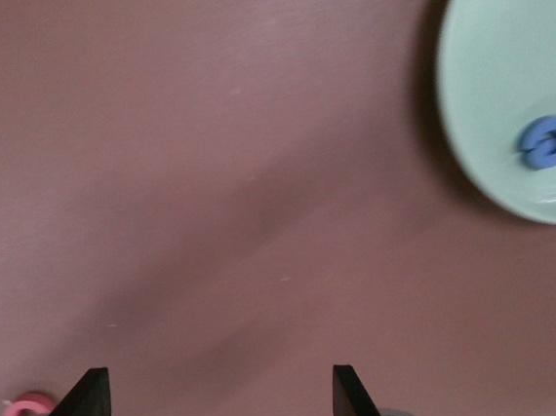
The arm's lateral step to align the jaws with the blue letter located at (538, 142) is 20 cm to the right.
Looking through the camera, the blue letter located at (538, 142) is about 23 cm away.
In the eye-in-hand camera, the up/down gap between the gripper's aim and the blue letter located at (538, 142) is 11 cm up.
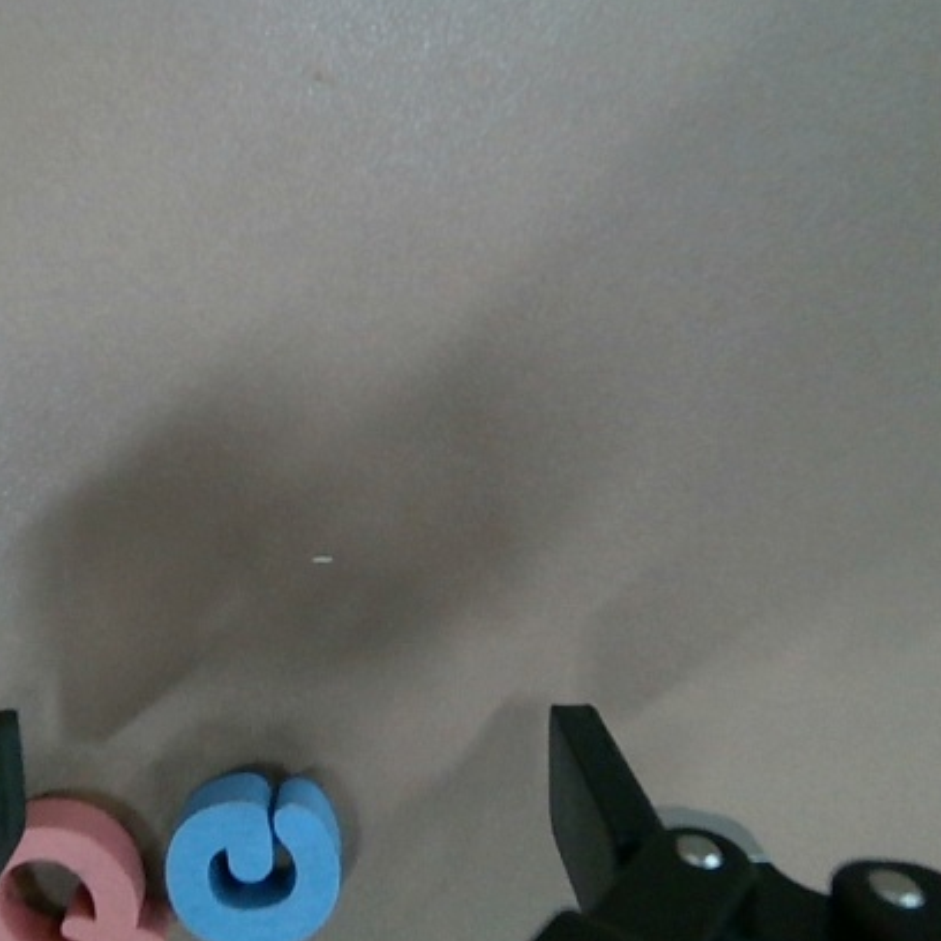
The arm's lateral step to align the jaws with the pinkish-red letter located at (81, 891) is 4 cm to the left.
Looking through the camera, the pinkish-red letter located at (81, 891) is about 17 cm away.
In the eye-in-hand camera, the up/down gap between the gripper's aim and the pinkish-red letter located at (81, 891) is 3 cm down.
